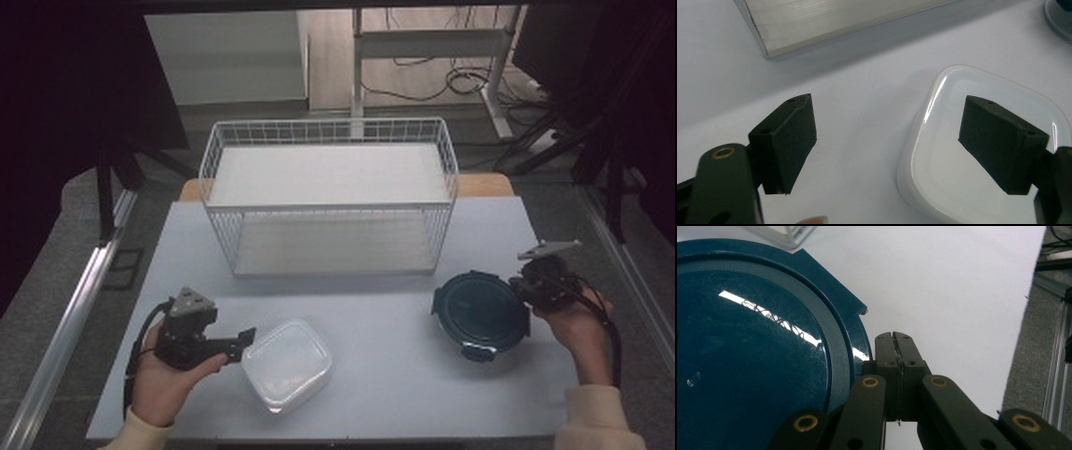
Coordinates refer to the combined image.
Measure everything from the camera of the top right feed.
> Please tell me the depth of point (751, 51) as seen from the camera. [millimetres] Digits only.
234
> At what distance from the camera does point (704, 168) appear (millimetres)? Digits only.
61
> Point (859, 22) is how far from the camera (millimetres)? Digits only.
254
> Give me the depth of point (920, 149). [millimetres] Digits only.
206
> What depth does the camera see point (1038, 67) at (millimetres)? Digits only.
275
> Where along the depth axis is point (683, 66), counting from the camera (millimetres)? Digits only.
215
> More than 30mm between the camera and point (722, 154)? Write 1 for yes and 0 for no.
1
